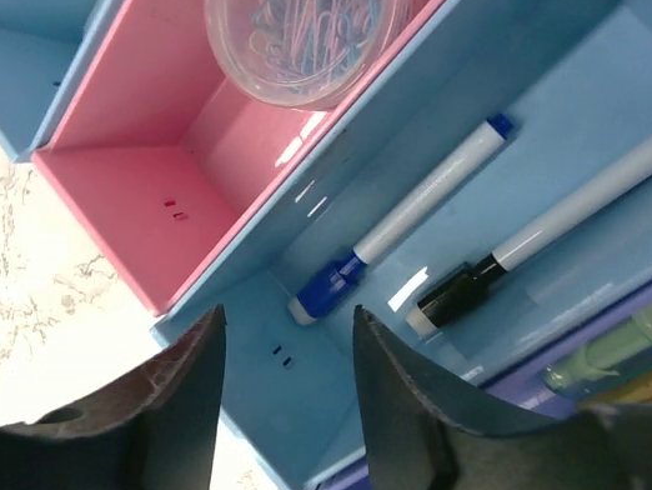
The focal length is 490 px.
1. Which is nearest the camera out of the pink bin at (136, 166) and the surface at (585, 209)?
the surface at (585, 209)
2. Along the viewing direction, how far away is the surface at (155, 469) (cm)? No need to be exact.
7 cm
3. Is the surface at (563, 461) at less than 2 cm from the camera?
no
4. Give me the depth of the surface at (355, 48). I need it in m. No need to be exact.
0.15 m
